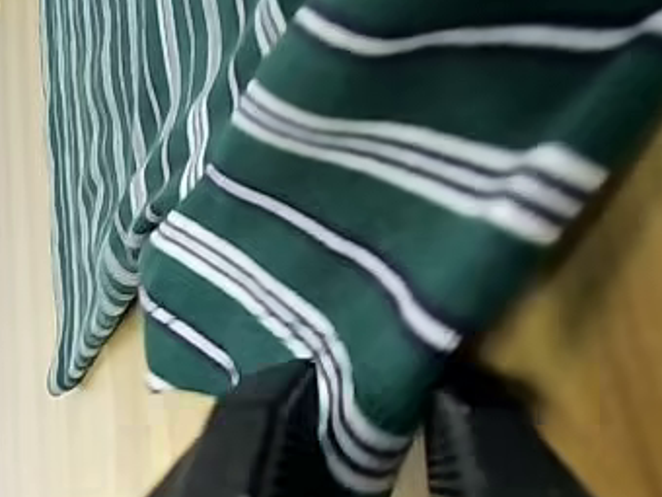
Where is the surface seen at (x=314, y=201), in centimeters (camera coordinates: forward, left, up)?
(11.5, 0.3, 0.9)

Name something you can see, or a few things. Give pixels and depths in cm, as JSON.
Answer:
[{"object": "sleeve", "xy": [507, 133], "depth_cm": 9.4}]

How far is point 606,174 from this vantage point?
86 millimetres

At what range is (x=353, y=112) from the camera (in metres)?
0.108

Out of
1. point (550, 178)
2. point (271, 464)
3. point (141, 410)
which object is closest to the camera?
point (271, 464)

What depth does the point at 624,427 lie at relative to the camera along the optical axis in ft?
0.268

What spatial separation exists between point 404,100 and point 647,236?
1.75 inches

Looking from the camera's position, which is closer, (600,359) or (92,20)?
(600,359)

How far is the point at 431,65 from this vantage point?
9.8cm

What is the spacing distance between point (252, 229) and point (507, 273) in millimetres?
61

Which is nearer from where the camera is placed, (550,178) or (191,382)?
(550,178)

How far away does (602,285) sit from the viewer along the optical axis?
86 mm

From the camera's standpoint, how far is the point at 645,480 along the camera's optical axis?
79 millimetres

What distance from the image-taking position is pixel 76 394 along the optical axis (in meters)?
0.332

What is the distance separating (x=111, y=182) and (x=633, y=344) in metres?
0.242

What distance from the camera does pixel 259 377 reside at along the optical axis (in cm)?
8.5

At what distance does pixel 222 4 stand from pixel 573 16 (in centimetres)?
12.3

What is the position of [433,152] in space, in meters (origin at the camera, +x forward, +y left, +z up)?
(0.101, -0.017, 0.016)
